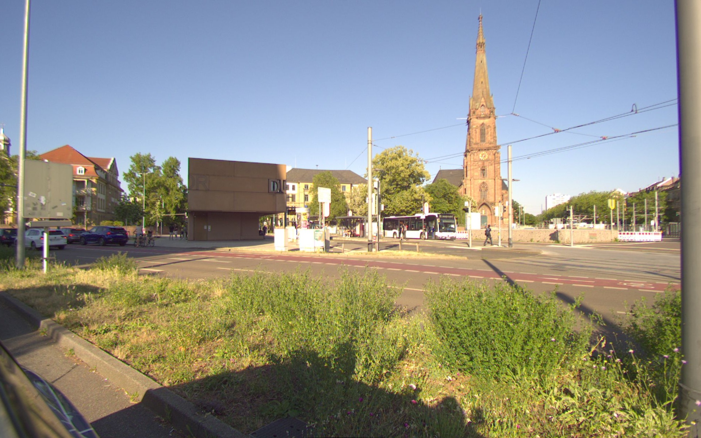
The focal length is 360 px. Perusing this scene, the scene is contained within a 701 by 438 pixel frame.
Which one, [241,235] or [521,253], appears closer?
[521,253]

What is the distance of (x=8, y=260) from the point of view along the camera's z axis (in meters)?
11.9

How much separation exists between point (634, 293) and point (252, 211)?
102 feet

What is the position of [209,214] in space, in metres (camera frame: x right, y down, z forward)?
(-13.75, -0.33, 37.06)

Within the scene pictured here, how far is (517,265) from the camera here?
14934 mm

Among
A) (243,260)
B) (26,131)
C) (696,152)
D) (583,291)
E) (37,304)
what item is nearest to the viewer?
(696,152)

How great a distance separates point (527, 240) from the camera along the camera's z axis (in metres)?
39.5

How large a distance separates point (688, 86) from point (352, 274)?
9.65m

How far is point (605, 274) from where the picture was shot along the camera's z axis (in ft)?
39.5

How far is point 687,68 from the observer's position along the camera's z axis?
2463 millimetres

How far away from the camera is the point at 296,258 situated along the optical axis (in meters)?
17.3

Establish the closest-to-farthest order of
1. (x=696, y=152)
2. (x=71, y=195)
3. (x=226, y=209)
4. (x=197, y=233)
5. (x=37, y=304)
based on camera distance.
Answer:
(x=696, y=152) < (x=37, y=304) < (x=71, y=195) < (x=226, y=209) < (x=197, y=233)

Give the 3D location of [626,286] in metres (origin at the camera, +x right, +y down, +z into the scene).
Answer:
(7.12, 1.69, 9.21)

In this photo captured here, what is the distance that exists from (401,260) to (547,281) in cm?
672

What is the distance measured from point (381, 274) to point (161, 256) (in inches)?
541

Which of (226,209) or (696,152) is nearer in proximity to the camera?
(696,152)

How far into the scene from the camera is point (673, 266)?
48.4ft

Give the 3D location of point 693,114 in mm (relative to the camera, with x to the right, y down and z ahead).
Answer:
(2262, -650, 2368)

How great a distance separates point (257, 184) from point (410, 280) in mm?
27698

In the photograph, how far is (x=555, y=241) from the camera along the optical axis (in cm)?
3647

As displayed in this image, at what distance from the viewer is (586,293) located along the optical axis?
8.28 meters

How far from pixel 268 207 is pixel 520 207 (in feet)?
116

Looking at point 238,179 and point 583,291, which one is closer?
point 583,291
